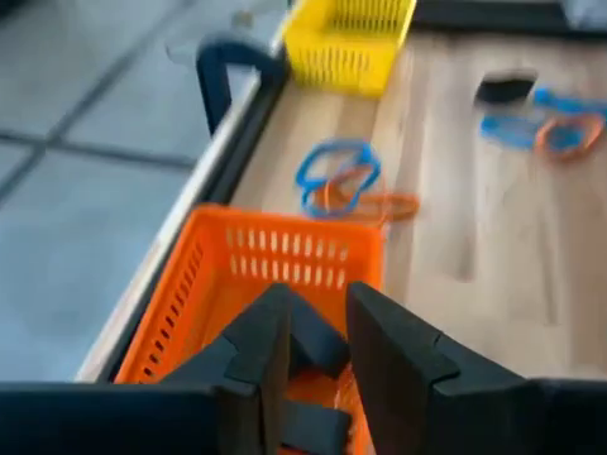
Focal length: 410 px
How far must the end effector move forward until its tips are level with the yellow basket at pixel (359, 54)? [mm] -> about 315mm
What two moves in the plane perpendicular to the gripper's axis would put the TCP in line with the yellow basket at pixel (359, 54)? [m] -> right: 0.058m / up: 0.080m
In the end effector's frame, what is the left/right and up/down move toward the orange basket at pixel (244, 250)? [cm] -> left: 3.6cm / down: 4.5cm
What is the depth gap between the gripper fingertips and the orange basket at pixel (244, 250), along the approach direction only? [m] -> about 0.143m
